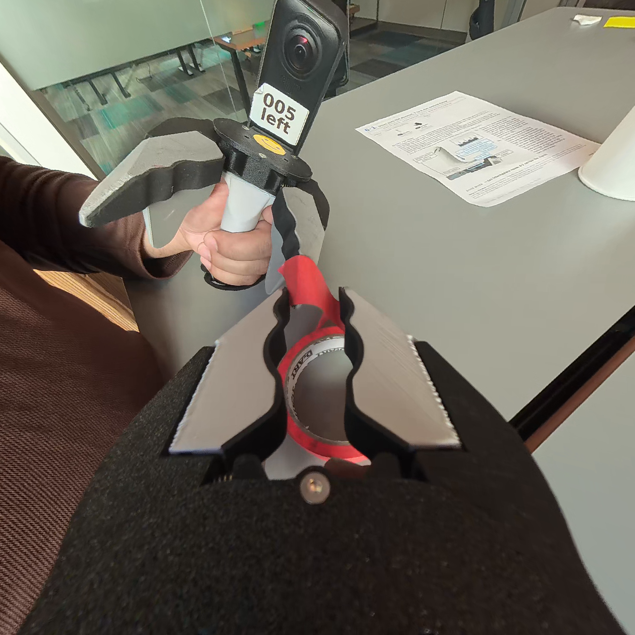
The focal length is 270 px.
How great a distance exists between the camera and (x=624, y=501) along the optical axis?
15.7 centimetres

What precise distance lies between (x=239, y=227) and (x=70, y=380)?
15.0 centimetres

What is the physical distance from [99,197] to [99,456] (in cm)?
14.7

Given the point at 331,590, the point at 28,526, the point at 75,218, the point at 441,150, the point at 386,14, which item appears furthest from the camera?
the point at 386,14

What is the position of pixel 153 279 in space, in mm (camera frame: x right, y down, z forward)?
(-186, -43, 301)

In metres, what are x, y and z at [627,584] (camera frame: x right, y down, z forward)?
(0.162, 0.140, 0.139)

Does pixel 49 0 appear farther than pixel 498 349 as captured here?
Yes

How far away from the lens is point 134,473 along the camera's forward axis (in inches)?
2.26

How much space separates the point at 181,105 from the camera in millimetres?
3262

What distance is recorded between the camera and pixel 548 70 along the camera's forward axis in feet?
1.623

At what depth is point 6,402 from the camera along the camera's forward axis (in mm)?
135

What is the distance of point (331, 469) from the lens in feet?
0.570

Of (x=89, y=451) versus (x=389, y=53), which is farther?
(x=389, y=53)

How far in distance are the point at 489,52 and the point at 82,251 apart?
2.825 ft

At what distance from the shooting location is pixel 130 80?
3.931 metres

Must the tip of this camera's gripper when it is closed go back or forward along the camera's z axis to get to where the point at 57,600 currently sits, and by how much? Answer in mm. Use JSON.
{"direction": "back", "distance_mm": 111}

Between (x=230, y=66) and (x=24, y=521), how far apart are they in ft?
14.699

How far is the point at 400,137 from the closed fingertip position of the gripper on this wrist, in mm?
403

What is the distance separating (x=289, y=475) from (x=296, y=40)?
0.906ft

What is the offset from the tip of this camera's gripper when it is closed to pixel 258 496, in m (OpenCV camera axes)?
(-0.011, 0.048, -0.102)

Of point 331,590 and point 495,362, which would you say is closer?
point 331,590

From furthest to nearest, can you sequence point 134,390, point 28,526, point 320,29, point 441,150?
point 441,150
point 134,390
point 320,29
point 28,526

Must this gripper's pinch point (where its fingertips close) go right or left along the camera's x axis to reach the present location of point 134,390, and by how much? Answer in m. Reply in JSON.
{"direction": "left", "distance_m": 0.139}

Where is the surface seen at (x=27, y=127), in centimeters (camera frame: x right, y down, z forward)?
(-135.5, -88.7, 124.5)

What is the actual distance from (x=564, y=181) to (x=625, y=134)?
0.057 m

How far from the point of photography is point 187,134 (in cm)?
15.4

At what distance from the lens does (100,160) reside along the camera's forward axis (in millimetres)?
2645
